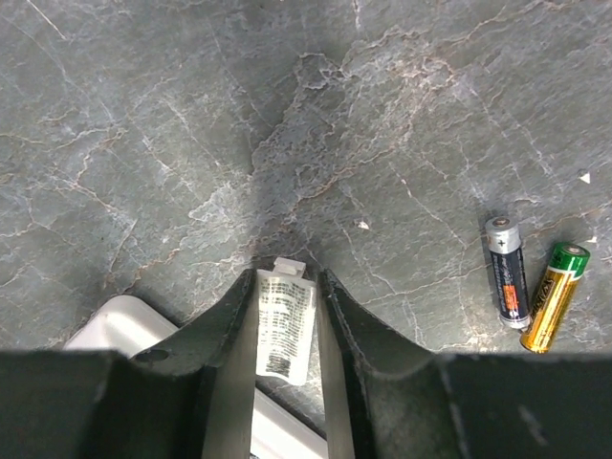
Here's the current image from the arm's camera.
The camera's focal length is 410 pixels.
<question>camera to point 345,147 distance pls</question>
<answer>The estimated depth of point 345,147 from the camera is 13.3 centimeters.</answer>
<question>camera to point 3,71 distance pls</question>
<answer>The estimated depth of point 3,71 from the camera is 12.7 centimeters.</answer>
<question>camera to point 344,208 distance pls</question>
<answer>The estimated depth of point 344,208 from the camera is 14.3 centimeters.</answer>
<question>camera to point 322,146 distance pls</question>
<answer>The estimated depth of point 322,146 from the camera is 13.3 centimeters.</answer>
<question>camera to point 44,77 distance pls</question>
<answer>The estimated depth of point 44,77 from the camera is 12.7 centimeters.</answer>
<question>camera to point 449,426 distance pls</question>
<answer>The estimated depth of point 449,426 from the camera is 3.6 centimeters.</answer>
